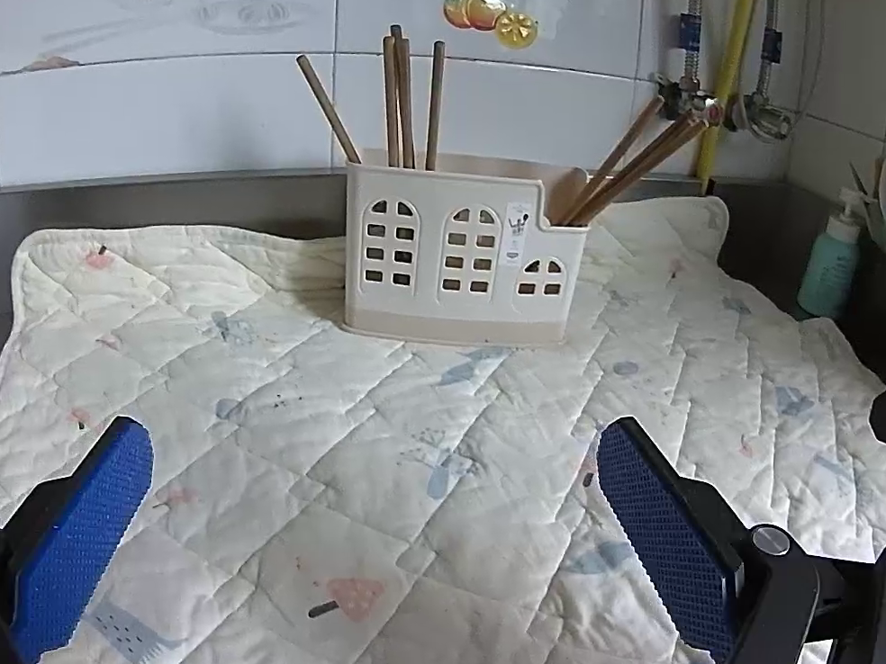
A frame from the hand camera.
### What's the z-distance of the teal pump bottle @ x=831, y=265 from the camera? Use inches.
Its depth is about 19.6 in.

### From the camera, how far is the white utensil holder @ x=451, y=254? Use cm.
Looks like 42.5 cm.

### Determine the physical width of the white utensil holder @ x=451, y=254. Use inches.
Best guess: 7.4 in.

